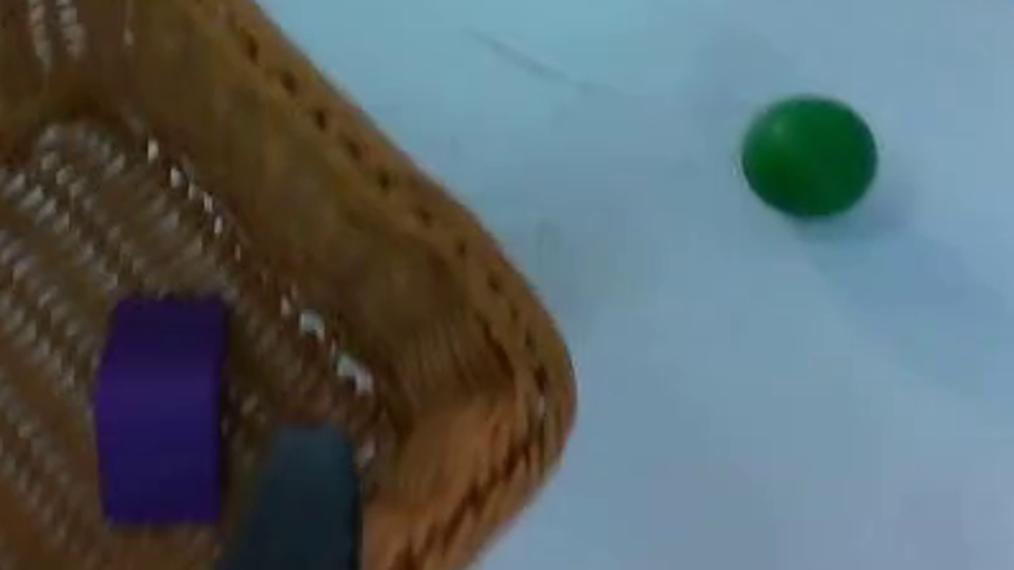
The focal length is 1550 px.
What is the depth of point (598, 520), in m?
0.514
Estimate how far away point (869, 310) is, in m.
0.545
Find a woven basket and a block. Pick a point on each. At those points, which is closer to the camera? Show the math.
Woven basket: at (62, 121), depth ≈ 57.0 cm
Block: at (159, 389), depth ≈ 47.5 cm
Compare the depths: 47.5 < 57.0
Answer: block
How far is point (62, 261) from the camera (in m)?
0.548
